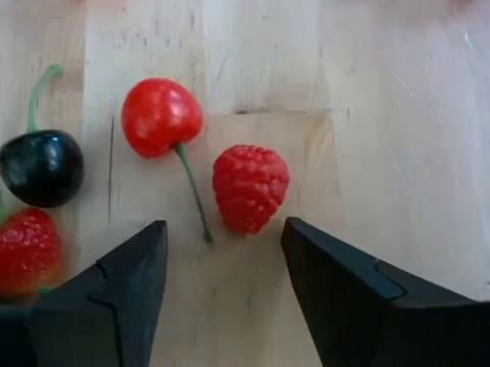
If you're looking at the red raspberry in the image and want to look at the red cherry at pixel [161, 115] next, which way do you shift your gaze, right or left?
left

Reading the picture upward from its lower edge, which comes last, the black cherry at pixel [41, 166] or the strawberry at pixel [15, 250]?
the black cherry

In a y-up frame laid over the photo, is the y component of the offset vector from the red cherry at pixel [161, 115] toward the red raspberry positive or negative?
negative

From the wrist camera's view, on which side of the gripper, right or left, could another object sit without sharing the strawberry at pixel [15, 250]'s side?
right

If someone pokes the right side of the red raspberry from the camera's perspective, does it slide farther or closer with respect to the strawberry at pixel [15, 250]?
closer

